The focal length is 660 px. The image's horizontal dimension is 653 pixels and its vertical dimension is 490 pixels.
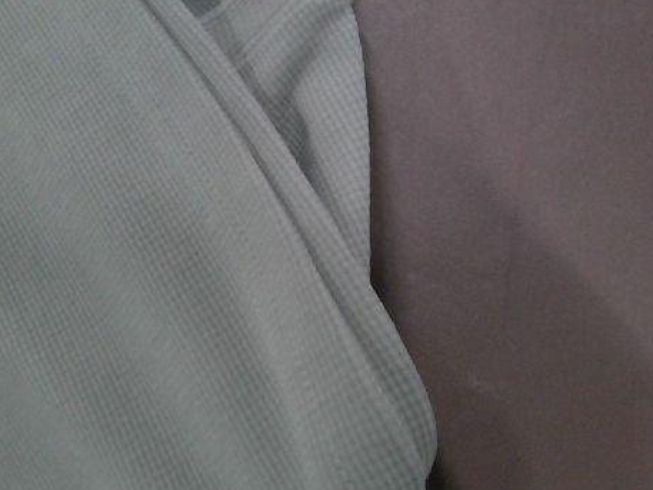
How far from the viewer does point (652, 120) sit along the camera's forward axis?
0.18 meters

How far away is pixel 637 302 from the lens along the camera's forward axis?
17.9 cm

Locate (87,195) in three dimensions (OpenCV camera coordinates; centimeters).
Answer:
(-7.2, -1.5, 19.5)

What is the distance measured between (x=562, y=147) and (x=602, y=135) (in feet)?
0.04

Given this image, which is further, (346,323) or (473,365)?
(473,365)

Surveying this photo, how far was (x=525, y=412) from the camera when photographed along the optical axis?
180mm

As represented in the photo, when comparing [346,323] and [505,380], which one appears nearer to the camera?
[346,323]

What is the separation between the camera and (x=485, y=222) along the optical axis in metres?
0.19

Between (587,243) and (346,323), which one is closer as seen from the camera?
(346,323)

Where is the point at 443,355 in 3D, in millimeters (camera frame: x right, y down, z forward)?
(32, 31, 184)

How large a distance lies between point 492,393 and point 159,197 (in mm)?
108

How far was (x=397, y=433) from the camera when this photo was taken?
151 millimetres

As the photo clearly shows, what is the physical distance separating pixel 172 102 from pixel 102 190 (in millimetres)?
34

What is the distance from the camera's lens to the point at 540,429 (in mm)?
179

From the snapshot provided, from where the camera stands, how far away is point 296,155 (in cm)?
19.5

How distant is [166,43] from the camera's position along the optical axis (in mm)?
197

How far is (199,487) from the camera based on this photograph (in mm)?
176

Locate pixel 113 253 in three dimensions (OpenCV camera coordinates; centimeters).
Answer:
(-6.2, 0.2, 19.0)

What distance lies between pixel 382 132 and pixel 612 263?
0.07 metres

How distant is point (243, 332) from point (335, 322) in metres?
0.03

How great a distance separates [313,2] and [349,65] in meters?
0.02
